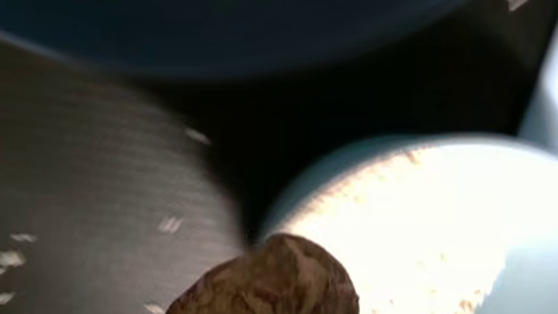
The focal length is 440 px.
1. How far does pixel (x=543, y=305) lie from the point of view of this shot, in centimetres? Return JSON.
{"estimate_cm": 15.1}
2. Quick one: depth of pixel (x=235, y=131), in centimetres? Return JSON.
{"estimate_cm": 14.9}
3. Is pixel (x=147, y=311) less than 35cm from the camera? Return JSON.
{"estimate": true}
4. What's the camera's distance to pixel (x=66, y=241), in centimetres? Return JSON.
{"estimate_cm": 15.2}
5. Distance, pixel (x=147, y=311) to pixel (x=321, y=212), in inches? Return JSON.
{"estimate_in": 3.2}
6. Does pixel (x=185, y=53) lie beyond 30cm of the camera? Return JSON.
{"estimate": false}
